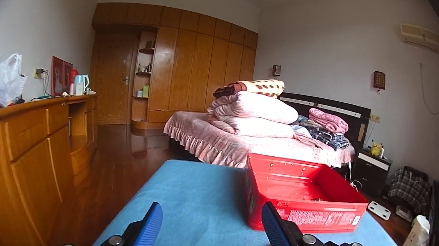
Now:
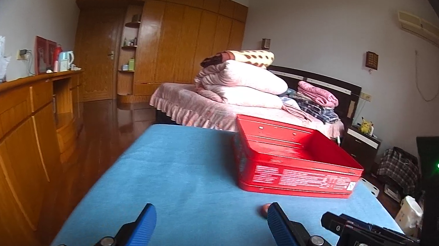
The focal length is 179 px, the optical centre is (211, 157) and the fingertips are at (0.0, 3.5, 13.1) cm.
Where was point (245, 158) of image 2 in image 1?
[254, 200]
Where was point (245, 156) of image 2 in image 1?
[254, 199]
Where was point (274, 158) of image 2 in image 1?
[281, 201]
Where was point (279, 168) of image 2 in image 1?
[286, 210]
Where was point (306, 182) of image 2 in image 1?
[312, 221]
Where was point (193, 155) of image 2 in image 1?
[206, 195]
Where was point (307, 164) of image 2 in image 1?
[312, 205]
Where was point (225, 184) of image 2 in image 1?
[235, 224]
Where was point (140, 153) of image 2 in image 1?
[155, 191]
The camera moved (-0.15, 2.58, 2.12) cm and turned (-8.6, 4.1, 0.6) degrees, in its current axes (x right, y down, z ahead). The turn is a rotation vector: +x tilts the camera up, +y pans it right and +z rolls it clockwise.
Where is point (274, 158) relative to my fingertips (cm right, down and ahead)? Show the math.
In image 1: (281, 201)
Lens distortion: too large to triangulate
Depth ≈ 24.3 cm
Right of the camera ≈ 8.9 cm
Down from the camera ≈ 0.1 cm
Offset = (right, down, depth) - fingertips = (8.9, 0.1, 24.3) - (0.0, 3.5, 13.1) = (8.9, -3.4, 11.2) cm
Between the fingers? no
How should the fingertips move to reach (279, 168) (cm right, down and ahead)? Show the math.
In image 1: (286, 210)
Lens distortion: too large to triangulate
Depth ≈ 25.0 cm
Right of the camera ≈ 9.9 cm
Down from the camera ≈ 1.6 cm
Offset = (right, down, depth) - fingertips = (9.9, 1.6, 25.0) - (0.0, 3.5, 13.1) = (9.9, -1.9, 11.9) cm
Between the fingers? no
